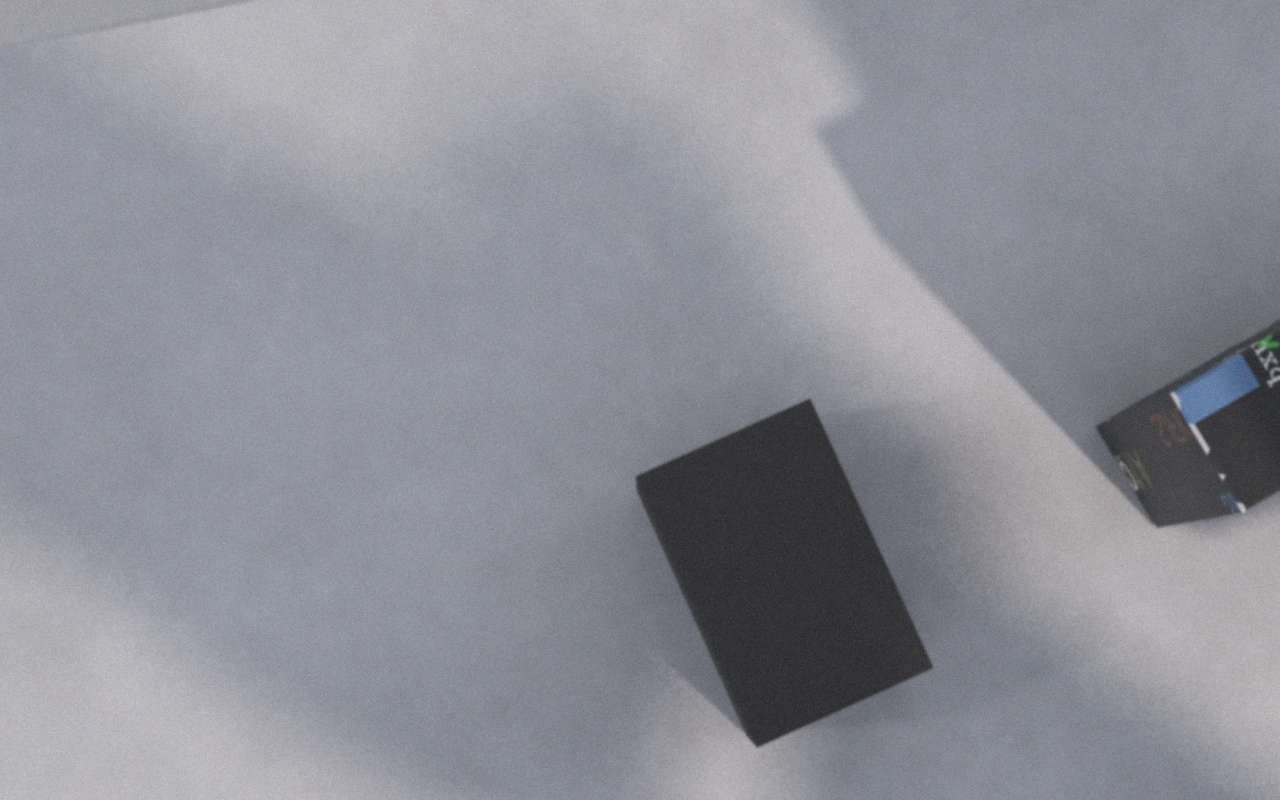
The box at 782,573 appears at a camera distance of 45cm.
A straight line from the spot at pixel 70,371 to the box at 782,573 would be 18cm long.
The spot at pixel 821,503 appears at a camera distance of 46cm.
Along the camera's viewing axis, the spot at pixel 209,701 is 50cm out.
The distance from the camera to the spot at pixel 300,682 is 50cm.
